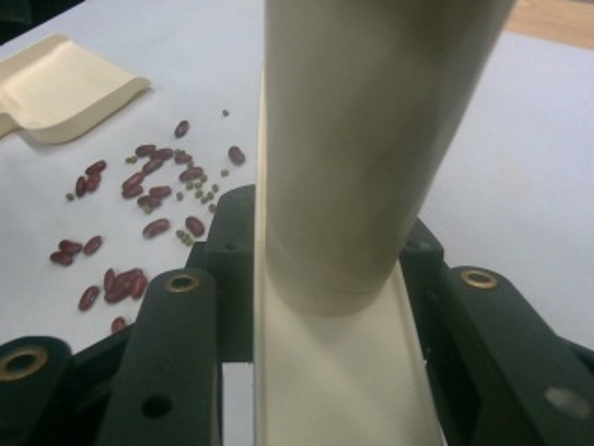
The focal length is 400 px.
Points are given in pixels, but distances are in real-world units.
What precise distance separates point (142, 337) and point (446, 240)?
0.590 ft

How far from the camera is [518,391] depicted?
51 millimetres

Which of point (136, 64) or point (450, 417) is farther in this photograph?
point (136, 64)

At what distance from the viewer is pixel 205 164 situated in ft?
0.90

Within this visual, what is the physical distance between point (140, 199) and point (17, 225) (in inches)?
3.57

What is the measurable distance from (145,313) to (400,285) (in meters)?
0.05

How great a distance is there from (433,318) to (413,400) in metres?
0.02

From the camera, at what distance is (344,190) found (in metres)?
0.06

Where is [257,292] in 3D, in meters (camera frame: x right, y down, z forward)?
(-0.008, 0.013, 0.078)

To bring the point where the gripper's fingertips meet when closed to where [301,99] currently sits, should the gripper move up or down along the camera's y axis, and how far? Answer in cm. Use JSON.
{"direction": "up", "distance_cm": 2.2}

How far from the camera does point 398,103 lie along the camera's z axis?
0.05m

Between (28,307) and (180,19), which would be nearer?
(28,307)

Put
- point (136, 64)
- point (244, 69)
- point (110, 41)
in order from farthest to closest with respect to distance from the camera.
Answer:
point (110, 41)
point (136, 64)
point (244, 69)

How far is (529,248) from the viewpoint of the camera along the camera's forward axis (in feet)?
0.66

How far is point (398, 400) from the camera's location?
6.6 cm

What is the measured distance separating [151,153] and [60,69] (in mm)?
203

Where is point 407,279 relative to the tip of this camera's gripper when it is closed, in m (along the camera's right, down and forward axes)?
(0.019, 0.005, -0.028)

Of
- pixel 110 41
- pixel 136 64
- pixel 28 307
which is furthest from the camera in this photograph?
pixel 110 41

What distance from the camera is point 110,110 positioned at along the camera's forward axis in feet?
1.07

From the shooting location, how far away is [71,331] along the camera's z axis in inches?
8.16

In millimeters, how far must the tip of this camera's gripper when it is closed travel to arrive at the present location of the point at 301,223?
47

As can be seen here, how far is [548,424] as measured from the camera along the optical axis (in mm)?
47

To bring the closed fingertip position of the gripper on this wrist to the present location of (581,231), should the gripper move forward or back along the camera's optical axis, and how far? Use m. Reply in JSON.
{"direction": "forward", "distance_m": 0.088}

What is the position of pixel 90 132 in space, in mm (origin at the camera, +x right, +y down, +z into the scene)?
(-169, -73, 320)

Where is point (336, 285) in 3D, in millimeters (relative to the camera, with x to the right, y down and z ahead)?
(7, 11, 73)
